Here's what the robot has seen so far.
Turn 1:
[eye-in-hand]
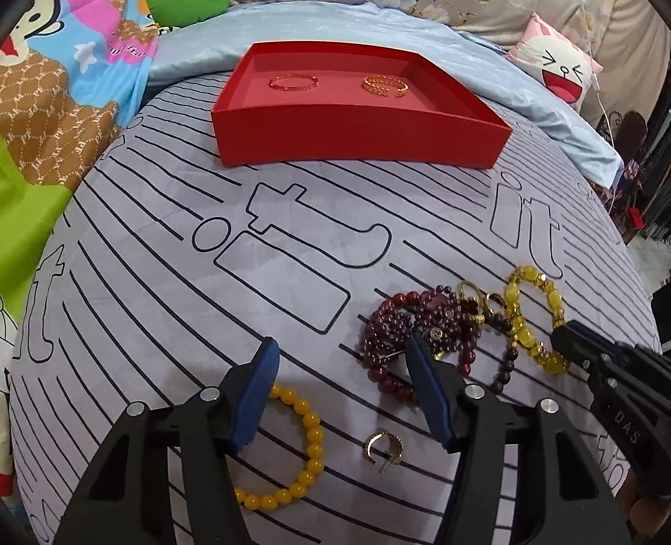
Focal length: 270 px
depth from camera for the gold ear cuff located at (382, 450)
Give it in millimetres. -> 104 millimeters.
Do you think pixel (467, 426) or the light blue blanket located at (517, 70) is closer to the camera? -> Pixel (467, 426).
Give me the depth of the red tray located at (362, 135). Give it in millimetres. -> 178 millimeters.
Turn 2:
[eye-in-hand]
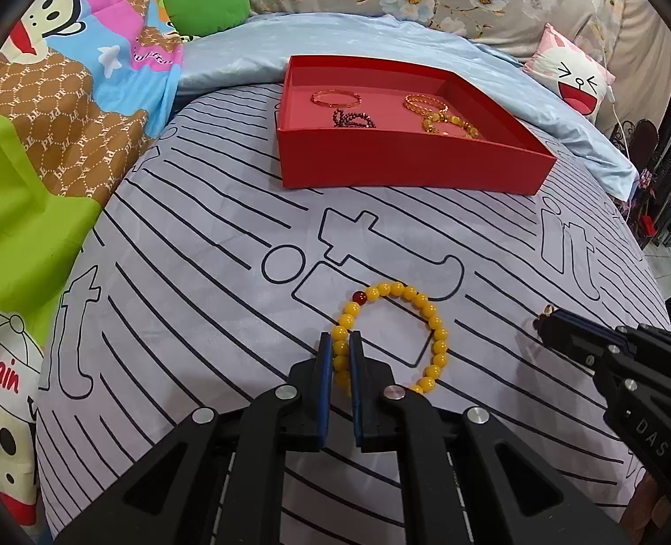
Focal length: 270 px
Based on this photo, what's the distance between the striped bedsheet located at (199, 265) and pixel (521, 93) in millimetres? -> 667 millimeters.
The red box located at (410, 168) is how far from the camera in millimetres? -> 181 millimeters.
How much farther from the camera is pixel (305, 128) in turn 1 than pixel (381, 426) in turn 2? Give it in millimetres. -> 98 millimeters.
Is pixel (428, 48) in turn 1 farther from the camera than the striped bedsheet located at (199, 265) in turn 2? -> Yes.
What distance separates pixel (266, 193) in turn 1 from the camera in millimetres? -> 174 millimeters.
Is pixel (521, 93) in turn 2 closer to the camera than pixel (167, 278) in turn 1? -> No.
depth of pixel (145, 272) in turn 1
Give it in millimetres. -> 136 millimeters.
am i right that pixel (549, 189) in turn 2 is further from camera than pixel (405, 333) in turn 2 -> Yes.
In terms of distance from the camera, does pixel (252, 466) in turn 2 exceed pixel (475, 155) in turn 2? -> No.
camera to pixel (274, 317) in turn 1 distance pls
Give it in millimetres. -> 133 millimeters.
